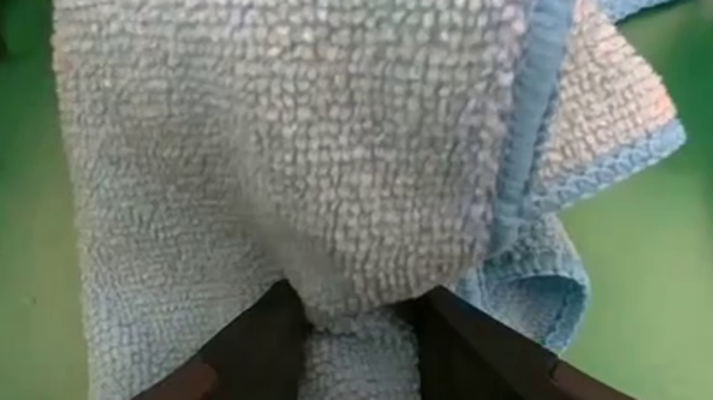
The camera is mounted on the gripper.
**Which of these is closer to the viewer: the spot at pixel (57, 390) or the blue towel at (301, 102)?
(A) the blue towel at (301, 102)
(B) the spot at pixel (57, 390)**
(A)

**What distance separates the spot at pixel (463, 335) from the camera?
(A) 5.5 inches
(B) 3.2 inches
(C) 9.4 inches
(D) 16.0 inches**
(B)

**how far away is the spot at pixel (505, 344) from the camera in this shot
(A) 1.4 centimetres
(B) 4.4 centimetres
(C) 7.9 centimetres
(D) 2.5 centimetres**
(C)

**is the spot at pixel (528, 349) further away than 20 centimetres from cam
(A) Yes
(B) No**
(B)

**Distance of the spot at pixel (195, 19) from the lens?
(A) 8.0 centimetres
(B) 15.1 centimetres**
(A)

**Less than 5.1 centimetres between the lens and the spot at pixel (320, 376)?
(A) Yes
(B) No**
(B)

